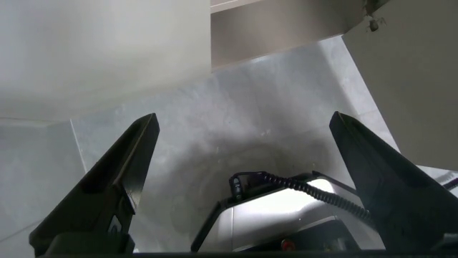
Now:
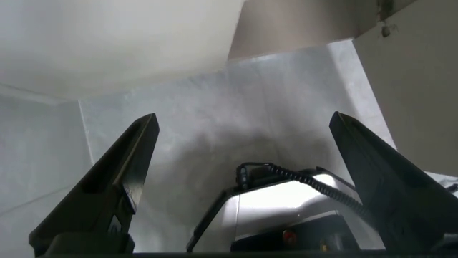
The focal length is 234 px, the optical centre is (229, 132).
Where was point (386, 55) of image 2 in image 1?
[376, 49]
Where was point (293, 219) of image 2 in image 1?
[292, 227]
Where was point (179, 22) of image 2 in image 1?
[150, 39]
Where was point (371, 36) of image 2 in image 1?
[359, 31]
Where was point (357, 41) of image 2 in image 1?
[346, 37]
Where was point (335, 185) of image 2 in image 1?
[332, 189]
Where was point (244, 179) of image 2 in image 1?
[238, 190]
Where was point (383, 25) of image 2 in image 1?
[371, 19]
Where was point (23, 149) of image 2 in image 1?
[11, 176]
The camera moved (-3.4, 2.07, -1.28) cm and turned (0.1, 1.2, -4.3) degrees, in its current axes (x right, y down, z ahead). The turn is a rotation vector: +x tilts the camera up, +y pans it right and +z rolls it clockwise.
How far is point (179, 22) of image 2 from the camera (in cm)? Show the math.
Same point in image 1: (150, 39)
Lens distortion: small
Corrected for the turn = (150, 39) rotated by (-0.1, -1.2, 4.3) degrees = (152, 33)
Disparity in x = 152 - 179 = -27 px
Pixels from centre = 152 - 229 = -77 px
Depth = (focal length · move right - pixels from centre · move ahead) / disparity = (234 · (-3.4) - (-77) · (-1.28)) / (-27) = (-795.6 - 98.56) / (-27) = -894.16 / (-27) = 33.1 cm
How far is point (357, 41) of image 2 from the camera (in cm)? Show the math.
Same point in image 1: (346, 37)
Lens distortion: small
Corrected for the turn = (346, 37) rotated by (-0.1, -1.2, 4.3) degrees = (347, 47)
Disparity in x = 347 - 357 = -10 px
Pixels from centre = 347 - 229 = 118 px
Depth = (focal length · move right - pixels from centre · move ahead) / disparity = (234 · (-3.4) - 118 · (-1.28)) / (-10) = (-795.6 - (-151.04)) / (-10) = -644.56 / (-10) = 64.5 cm
